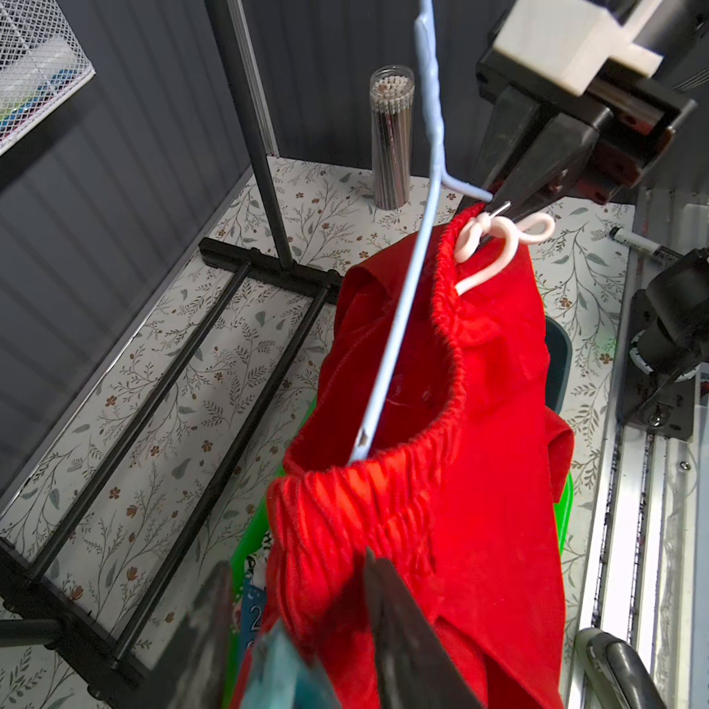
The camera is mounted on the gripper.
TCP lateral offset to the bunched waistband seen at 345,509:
1.1 cm to the right
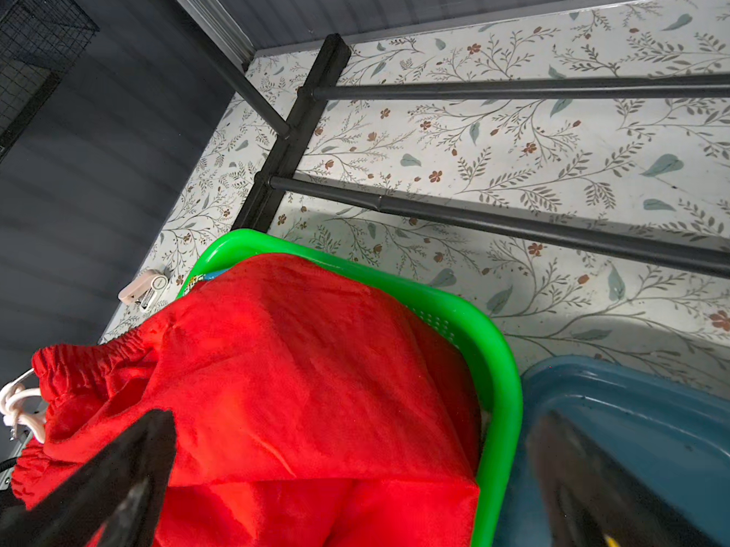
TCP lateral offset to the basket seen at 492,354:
9.1 cm to the right
